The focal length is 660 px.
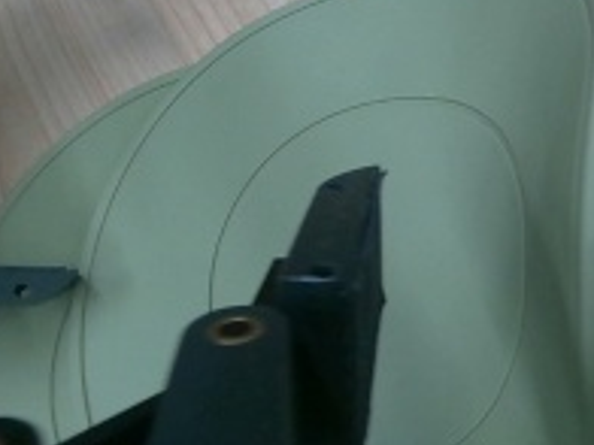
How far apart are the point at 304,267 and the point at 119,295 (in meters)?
0.112

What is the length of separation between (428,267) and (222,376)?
71mm

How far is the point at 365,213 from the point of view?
0.088 meters

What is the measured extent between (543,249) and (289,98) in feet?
0.283

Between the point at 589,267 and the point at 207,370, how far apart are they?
1.96 inches

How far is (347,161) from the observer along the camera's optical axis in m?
0.156

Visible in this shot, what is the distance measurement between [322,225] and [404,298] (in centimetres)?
4.9

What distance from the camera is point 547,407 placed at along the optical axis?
0.315 ft

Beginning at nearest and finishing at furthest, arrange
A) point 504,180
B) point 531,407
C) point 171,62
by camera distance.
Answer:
point 531,407 < point 504,180 < point 171,62

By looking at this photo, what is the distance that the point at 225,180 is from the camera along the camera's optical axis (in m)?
0.173

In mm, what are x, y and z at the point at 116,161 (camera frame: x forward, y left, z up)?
(191, 48, 17)

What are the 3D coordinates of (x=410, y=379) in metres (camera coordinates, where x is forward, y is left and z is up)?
(0.120, -0.021, -0.029)

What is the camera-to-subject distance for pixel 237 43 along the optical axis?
18.3 centimetres

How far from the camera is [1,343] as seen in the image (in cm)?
19.2

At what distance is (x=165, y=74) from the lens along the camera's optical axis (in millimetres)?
210

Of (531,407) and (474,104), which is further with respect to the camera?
(474,104)

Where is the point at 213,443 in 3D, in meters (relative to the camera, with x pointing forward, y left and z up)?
(0.058, 0.006, -0.018)

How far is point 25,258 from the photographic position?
0.196 metres

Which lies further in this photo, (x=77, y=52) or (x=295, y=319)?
(x=77, y=52)

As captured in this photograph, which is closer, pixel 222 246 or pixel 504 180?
pixel 504 180

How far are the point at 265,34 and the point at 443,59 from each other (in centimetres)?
5.4

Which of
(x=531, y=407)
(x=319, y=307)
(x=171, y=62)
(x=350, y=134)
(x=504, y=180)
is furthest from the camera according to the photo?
(x=171, y=62)

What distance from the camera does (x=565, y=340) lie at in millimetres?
91
